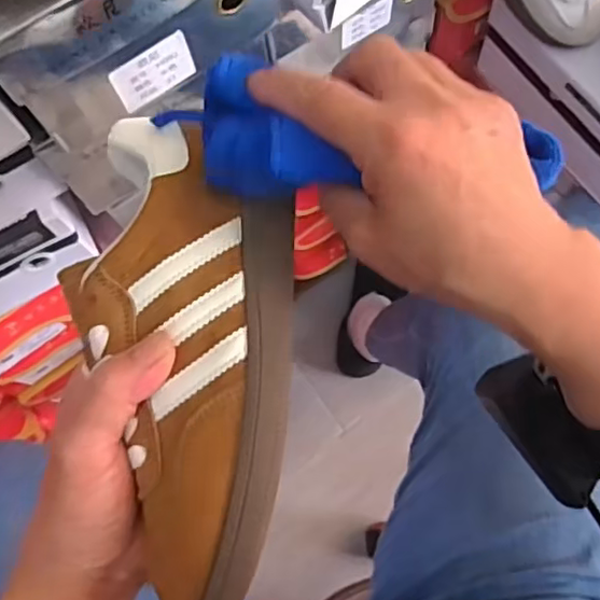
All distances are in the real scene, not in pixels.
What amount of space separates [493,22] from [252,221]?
0.443 m

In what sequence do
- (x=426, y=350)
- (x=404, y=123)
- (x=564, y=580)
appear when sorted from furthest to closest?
(x=426, y=350), (x=564, y=580), (x=404, y=123)

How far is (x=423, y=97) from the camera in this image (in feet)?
0.813

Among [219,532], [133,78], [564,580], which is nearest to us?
[219,532]

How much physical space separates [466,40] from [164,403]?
0.543 meters

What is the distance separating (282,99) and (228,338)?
100 mm

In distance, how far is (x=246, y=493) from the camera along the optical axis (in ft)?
0.866

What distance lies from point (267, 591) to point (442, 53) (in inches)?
27.99

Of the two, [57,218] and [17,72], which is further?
[57,218]

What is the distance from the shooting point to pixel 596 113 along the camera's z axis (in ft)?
1.859

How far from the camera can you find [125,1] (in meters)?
0.330

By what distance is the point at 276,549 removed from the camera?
3.055ft

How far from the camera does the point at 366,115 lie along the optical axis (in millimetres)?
244

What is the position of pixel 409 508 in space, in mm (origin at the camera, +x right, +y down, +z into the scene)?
(85, 158, 523)

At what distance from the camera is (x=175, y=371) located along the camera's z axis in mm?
280

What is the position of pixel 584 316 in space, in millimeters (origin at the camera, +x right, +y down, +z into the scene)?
(104, 6, 241)

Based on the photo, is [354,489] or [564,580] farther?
[354,489]

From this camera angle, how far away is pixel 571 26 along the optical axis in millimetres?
534

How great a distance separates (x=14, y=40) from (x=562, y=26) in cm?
43.6

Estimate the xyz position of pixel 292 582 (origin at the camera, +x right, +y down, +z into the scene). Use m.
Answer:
(-0.009, 0.373, 0.925)

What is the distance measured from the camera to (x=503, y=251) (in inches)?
9.44

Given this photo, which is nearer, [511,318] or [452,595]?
[511,318]

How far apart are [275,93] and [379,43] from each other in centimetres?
4.8
